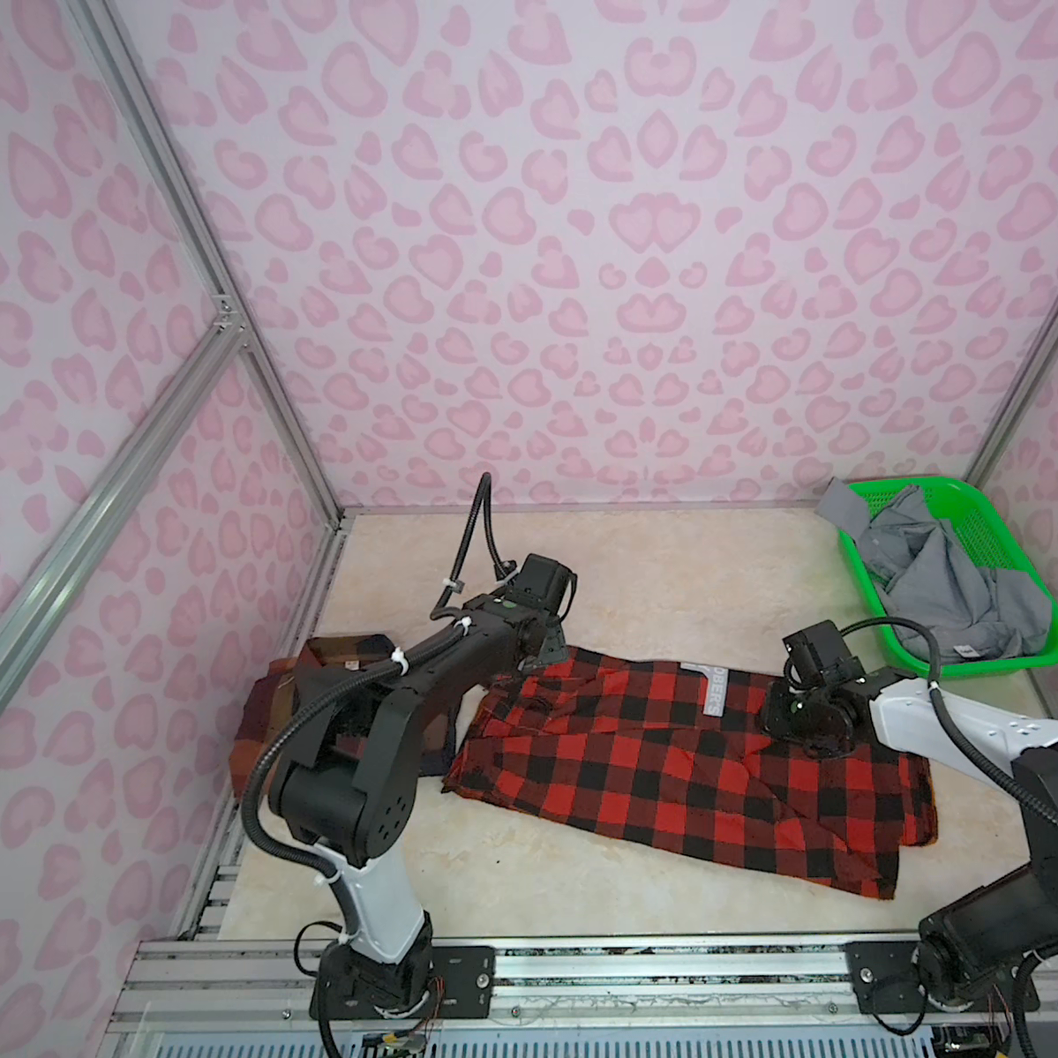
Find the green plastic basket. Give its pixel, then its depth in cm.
(952, 501), 113.4 cm
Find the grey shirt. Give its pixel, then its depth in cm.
(945, 606), 103.8 cm
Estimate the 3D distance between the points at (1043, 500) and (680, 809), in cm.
75.7
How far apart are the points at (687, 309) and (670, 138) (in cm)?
22.6
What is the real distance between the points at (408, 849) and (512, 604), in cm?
38.5
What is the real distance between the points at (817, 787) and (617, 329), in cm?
71.6
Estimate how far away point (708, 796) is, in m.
0.872
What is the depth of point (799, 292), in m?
0.960
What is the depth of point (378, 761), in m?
0.484
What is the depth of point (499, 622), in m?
0.666
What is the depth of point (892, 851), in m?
0.832
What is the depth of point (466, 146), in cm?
81.9
